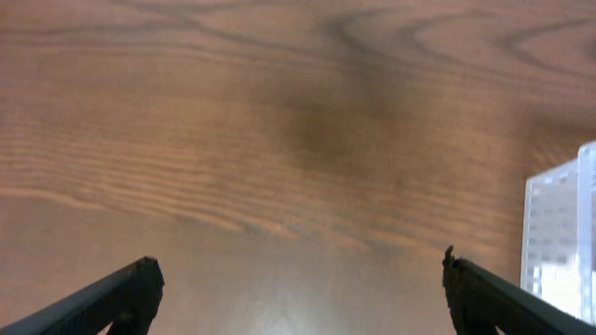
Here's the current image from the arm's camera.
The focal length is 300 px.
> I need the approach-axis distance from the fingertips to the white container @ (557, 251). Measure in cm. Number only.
11.8
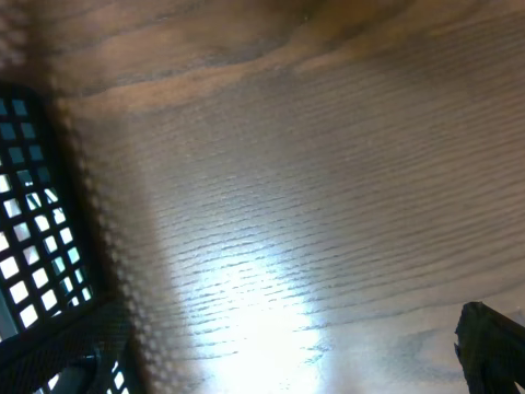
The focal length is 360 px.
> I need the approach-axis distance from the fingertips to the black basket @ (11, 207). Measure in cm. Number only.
7.6
